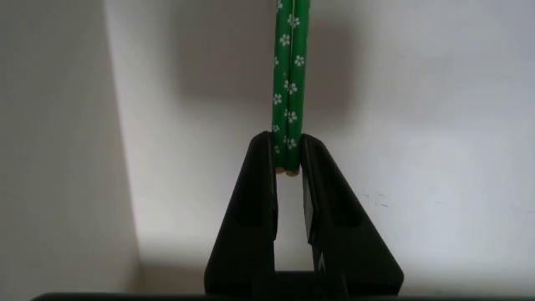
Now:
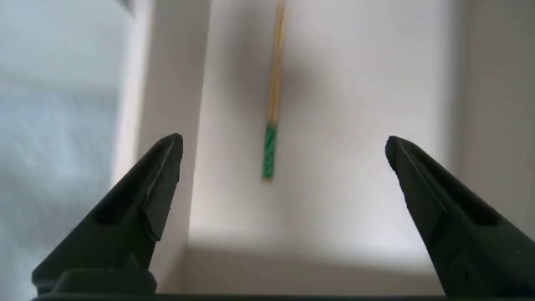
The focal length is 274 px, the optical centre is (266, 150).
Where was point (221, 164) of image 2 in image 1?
[163, 135]
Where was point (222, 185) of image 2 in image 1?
[174, 174]
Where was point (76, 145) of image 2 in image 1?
out of view
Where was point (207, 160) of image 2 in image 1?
[133, 130]
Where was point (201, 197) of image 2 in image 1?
[135, 198]
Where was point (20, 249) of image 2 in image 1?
out of view
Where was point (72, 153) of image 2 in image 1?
out of view
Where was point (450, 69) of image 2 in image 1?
out of view
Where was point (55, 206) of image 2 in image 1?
out of view
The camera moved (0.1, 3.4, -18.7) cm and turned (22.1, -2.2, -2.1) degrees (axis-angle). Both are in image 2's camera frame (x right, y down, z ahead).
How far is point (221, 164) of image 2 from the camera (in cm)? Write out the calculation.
In image 1: (163, 135)
Lens distortion: small
Corrected for the turn = (163, 135) rotated by (-22.1, 2.2, 2.1) degrees = (169, 240)
Shift in y = 240 - 164 = 76 px
Pixels from centre = 240 - 150 = 90 px
Depth = (focal length * move down - pixels from centre * move ahead) / shift = (274 * 3.4 - 90 * (-18.7)) / 76 = (931.6 - (-1683)) / 76 = 2614.6 / 76 = 34.4 cm
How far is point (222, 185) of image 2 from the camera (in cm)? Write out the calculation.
In image 1: (174, 174)
Lens distortion: small
Corrected for the turn = (174, 174) rotated by (-22.1, 2.2, 2.1) degrees = (173, 285)
Shift in y = 285 - 185 = 100 px
Pixels from centre = 285 - 150 = 135 px
Depth = (focal length * move down - pixels from centre * move ahead) / shift = (274 * 3.4 - 135 * (-18.7)) / 100 = (931.6 - (-2524.5)) / 100 = 3456.1 / 100 = 34.6 cm
